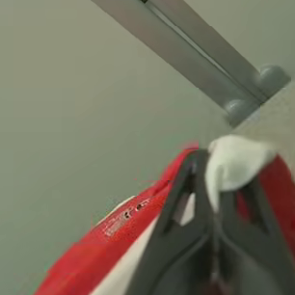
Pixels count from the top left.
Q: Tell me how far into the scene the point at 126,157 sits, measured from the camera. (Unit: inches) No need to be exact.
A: It's 27 inches away.
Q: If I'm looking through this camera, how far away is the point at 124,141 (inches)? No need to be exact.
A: 26 inches, roughly.
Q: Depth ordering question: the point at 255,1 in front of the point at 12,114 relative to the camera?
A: yes
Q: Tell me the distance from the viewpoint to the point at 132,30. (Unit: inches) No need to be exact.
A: 23 inches or so.
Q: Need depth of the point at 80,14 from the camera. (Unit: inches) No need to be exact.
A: Close to 22 inches.
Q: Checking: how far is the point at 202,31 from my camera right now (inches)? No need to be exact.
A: Close to 23 inches.
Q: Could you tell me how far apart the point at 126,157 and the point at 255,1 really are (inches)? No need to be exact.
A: About 11 inches.
